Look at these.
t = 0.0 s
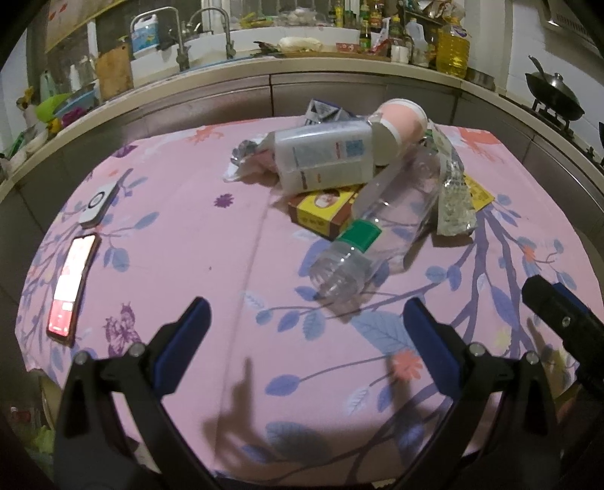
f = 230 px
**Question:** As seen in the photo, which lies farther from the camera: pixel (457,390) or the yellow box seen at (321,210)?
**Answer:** The yellow box seen at (321,210) is the more distant one.

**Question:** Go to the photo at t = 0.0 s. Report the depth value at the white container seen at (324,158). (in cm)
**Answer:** I'd estimate 21 cm.

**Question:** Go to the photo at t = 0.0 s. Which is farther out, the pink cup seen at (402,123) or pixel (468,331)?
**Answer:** The pink cup seen at (402,123) is further away.

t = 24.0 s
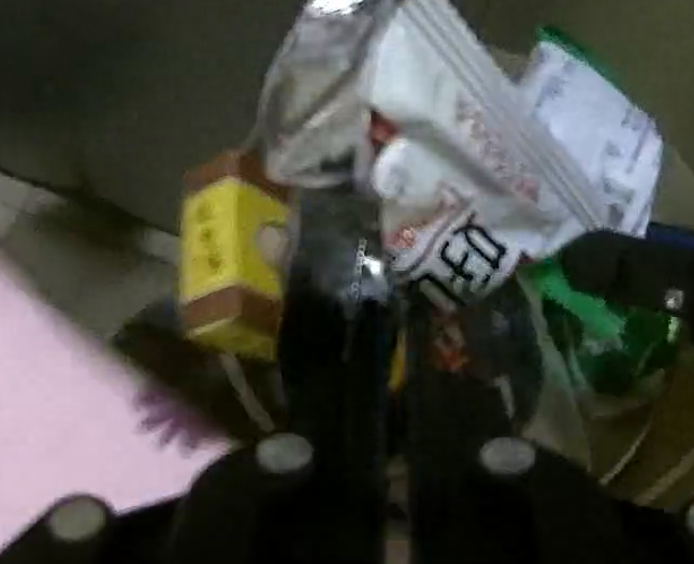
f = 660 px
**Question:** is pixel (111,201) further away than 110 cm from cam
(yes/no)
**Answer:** No

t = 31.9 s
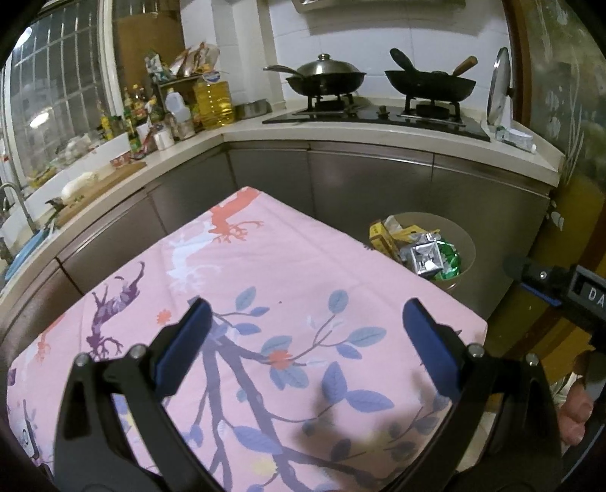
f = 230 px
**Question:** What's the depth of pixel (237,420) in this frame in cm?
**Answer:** 19 cm.

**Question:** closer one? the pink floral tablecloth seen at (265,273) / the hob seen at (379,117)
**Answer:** The pink floral tablecloth sits closer.

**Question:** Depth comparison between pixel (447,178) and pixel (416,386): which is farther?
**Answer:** Pixel (447,178) is deeper.

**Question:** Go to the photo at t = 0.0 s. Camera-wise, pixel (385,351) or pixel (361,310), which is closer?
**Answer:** I'd say pixel (385,351).

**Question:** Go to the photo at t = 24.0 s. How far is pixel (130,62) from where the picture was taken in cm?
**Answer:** I'd say 54 cm.

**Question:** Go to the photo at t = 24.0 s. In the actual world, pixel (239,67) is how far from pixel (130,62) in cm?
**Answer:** Around 11 cm, point to point.

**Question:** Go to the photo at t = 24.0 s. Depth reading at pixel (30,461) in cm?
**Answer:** It's roughly 16 cm from the lens.

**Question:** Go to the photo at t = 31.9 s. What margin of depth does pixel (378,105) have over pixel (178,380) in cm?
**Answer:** 86 cm more distance.

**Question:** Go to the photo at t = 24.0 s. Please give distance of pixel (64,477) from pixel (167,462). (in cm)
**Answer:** About 3 cm apart.

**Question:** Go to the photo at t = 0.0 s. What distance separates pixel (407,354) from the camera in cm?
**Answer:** Estimated at 15 cm.

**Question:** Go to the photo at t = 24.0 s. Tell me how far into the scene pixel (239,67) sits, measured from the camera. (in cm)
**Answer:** Pixel (239,67) sits about 51 cm away.

